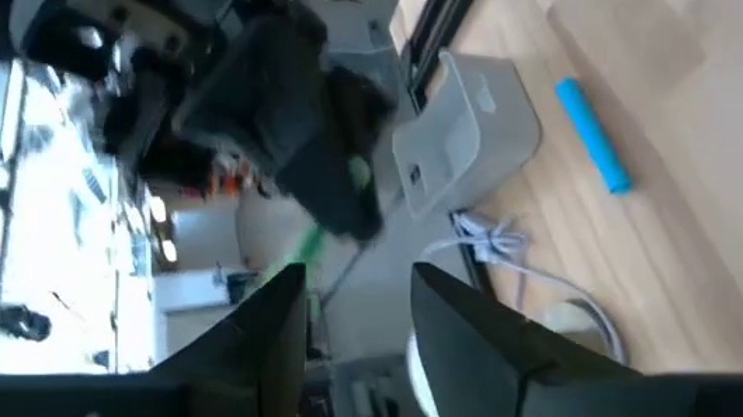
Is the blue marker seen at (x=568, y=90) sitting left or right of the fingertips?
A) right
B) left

A

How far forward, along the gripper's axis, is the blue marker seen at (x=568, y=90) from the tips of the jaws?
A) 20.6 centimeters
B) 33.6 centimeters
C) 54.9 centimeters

B

